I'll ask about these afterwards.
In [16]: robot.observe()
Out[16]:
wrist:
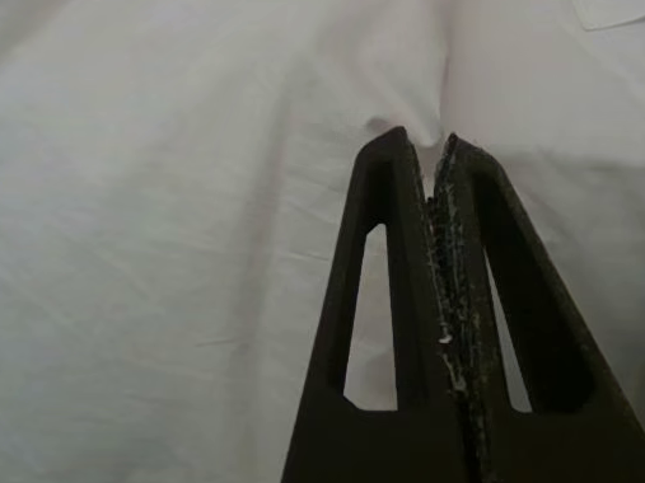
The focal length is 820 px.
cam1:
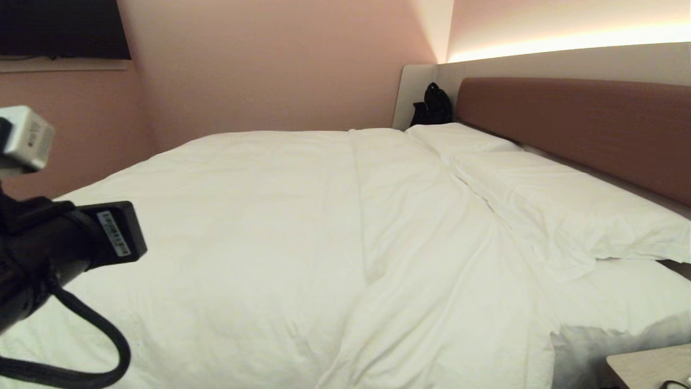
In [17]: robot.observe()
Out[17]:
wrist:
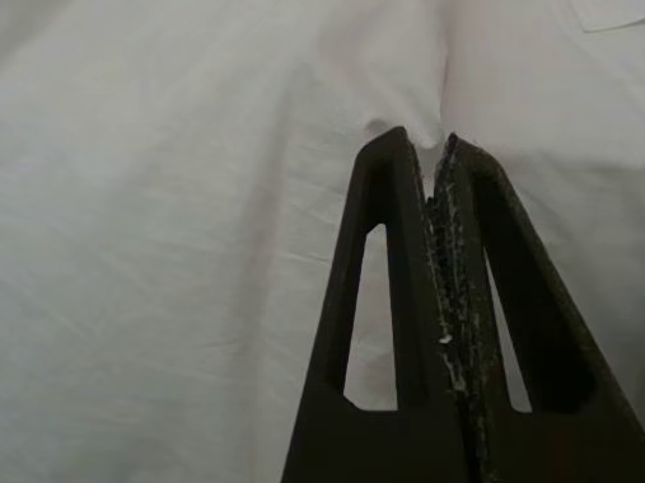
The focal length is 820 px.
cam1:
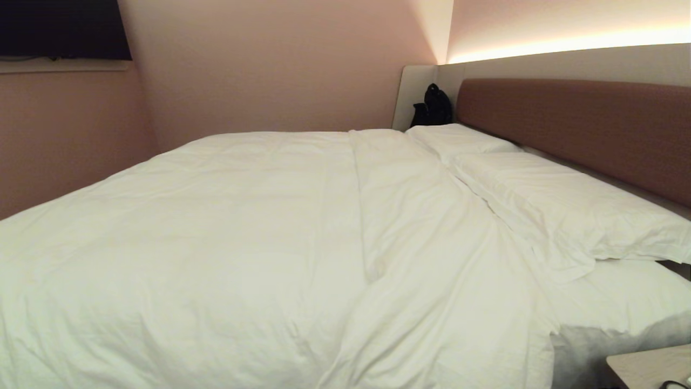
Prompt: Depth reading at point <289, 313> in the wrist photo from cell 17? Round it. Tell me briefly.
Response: Maybe 36 cm.

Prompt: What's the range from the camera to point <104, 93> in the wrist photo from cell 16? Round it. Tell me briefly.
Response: 37 cm or so.

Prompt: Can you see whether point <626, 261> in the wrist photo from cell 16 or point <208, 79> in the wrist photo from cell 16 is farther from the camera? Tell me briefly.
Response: My answer is point <626, 261> in the wrist photo from cell 16.

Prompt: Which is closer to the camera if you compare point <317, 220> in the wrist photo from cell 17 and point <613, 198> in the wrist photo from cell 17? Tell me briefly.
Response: Going with point <317, 220> in the wrist photo from cell 17.

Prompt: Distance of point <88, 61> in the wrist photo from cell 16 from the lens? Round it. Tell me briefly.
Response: 37 cm, roughly.

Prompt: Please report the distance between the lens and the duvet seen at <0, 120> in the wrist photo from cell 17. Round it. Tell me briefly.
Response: Looks like 37 cm.

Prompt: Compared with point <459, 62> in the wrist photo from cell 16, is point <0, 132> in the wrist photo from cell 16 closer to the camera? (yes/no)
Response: yes

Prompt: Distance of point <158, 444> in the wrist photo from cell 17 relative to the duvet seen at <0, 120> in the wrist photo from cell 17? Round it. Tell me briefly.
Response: About 16 cm apart.

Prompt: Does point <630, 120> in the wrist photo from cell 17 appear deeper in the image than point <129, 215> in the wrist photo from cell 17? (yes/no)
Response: yes

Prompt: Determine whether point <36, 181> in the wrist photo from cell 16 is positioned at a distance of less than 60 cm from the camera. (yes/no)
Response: yes

